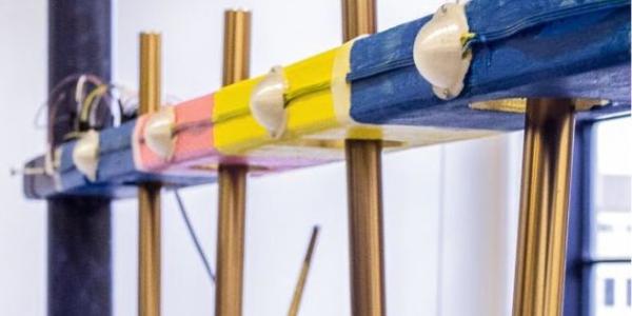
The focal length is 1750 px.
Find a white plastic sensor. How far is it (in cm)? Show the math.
Pixel: (271, 102)
Edge pixels: (271, 136), (274, 66)
Size in the image = √((274 − 271)² + (136 − 66)²) = 70 px
Physical size ≈ 6.3 cm
Depth = focal length × physical size / size in the image = 1750 × 6.3 / 70 = 157.5 cm
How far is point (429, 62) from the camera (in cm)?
133.1
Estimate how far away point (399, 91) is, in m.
1.397
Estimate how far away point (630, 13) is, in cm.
119.7
